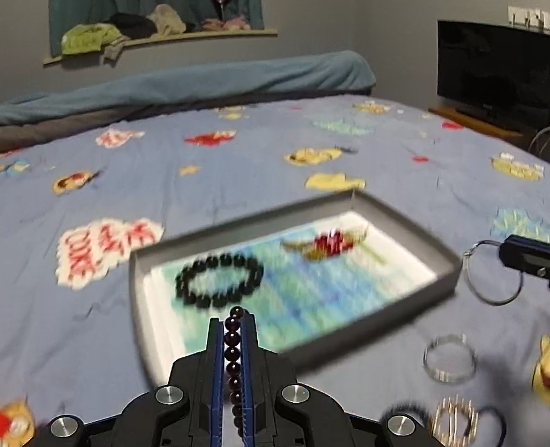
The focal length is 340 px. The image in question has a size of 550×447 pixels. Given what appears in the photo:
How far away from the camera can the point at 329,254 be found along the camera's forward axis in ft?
1.24

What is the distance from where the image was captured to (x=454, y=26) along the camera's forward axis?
54.76 inches

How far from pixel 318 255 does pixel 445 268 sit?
0.14 meters

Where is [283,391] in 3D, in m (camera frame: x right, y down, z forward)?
(0.003, 0.040, 0.075)

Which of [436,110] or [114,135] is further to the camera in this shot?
[436,110]

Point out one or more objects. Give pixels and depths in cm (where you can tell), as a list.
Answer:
- dark bead bracelet (234, 367)
- black bead bracelet (220, 278)
- silver bangle (449, 358)
- cartoon bedsheet (13, 300): 29.9 cm
- shallow grey tray (410, 225): 36.7 cm
- TV (496, 71): 126.5 cm

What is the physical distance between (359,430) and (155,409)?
0.05m

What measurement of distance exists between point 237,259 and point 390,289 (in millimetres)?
164

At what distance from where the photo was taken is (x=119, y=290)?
327mm

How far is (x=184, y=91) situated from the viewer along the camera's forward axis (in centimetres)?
112.0

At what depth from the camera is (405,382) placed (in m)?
0.23

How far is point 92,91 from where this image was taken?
39.90 inches

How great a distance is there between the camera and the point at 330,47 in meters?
2.41

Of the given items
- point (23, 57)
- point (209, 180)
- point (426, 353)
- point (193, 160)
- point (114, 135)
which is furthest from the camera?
point (23, 57)

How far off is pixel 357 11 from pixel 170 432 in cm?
287.4

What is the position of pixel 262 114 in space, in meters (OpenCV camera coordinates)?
(-0.033, -0.341, 1.027)

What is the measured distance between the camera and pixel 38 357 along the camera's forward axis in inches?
9.46

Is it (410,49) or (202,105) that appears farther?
(410,49)
